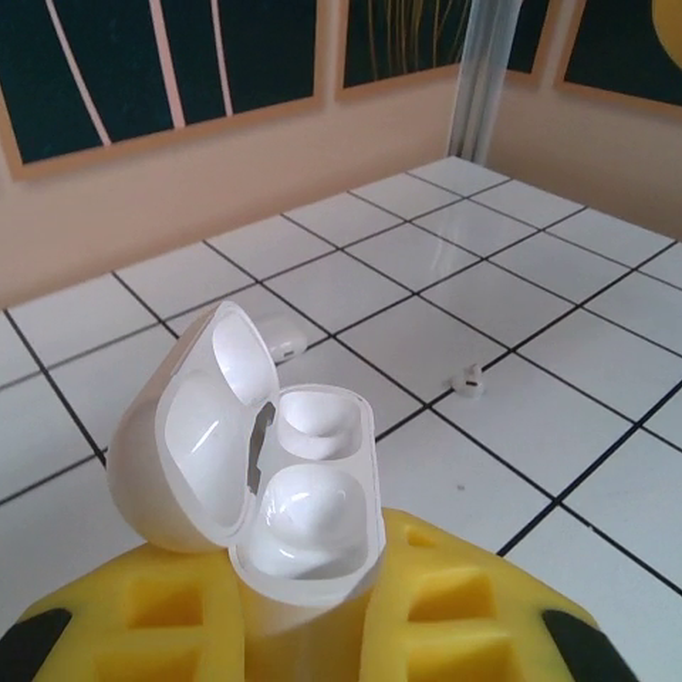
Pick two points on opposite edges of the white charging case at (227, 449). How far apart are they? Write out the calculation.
Actual span: about 3.8 cm
Endpoints: (145, 388), (378, 560)
Apparent span = sqrt((378 - 145)^2 + (560 - 388)^2) = 290 px
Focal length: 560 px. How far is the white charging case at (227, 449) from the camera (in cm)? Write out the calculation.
Distance = focal length * actual span / apparent span = 560 * 3.8 / 290 = 7.3 cm
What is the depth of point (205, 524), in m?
0.067
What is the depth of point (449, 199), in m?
0.652
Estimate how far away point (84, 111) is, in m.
0.452
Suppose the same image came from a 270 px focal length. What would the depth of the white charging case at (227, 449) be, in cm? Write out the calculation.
Distance = focal length * actual span / apparent span = 270 * 3.8 / 290 = 3.5 cm
